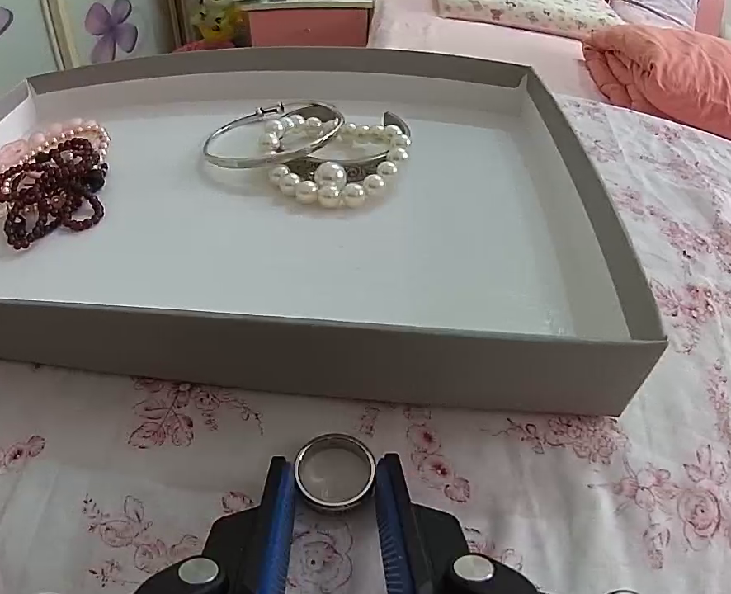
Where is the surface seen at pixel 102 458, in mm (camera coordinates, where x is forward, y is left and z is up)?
(125, 74, -45)

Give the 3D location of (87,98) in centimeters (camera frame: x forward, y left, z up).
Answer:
(27.8, 17.6, 13.4)

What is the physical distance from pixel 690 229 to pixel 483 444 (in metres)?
0.171

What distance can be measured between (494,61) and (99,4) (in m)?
1.687

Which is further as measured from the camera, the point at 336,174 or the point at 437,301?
the point at 336,174

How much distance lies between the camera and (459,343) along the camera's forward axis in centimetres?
11.7

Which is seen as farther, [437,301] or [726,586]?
[437,301]

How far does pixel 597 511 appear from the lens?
119 millimetres

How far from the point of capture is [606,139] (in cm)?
27.6

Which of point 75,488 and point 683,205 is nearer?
point 75,488

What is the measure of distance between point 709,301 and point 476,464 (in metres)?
0.134

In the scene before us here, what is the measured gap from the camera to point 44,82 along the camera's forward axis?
0.274 metres

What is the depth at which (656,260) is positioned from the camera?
196 millimetres

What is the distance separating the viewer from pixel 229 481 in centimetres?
12.4

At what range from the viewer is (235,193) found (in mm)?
213

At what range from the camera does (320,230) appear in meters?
0.195

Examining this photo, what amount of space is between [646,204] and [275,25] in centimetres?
178.9

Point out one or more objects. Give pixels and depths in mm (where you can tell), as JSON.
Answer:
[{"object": "silver bangle", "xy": [255, 139]}, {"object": "grey tray", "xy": [247, 350], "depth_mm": 126}, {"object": "silver ring", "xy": [335, 473]}]
